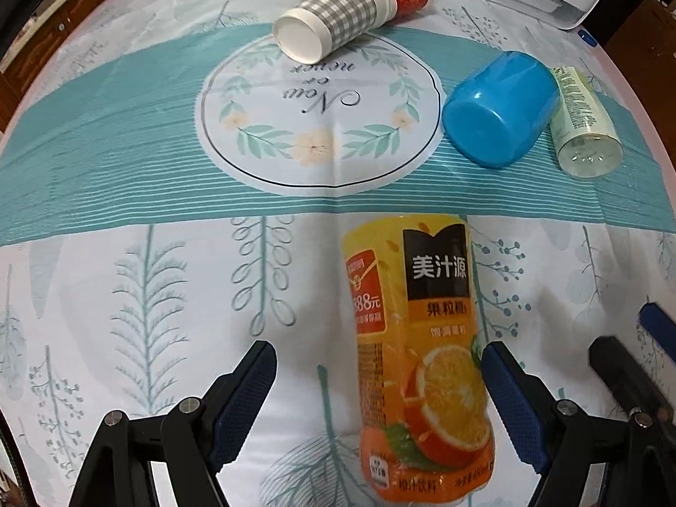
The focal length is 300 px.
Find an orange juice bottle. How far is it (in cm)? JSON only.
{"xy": [420, 354], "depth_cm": 10.8}
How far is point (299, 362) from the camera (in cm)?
15.4
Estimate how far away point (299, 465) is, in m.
0.138
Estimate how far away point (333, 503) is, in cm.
13.4
